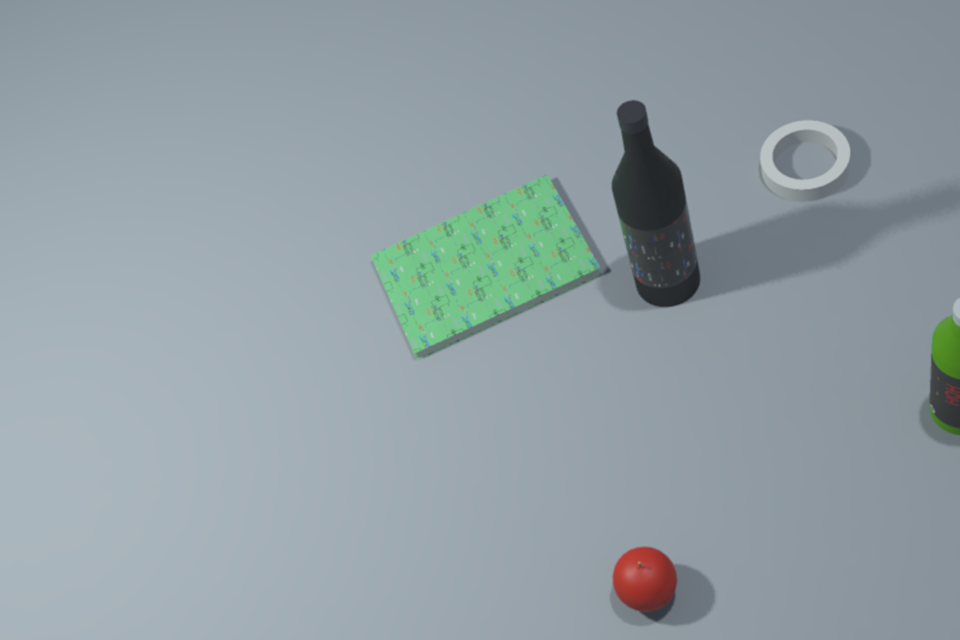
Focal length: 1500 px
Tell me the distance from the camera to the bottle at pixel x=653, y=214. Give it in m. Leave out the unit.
1.58
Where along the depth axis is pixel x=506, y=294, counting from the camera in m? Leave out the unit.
1.77
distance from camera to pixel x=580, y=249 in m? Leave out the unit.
1.78
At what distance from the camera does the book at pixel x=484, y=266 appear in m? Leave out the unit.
1.80
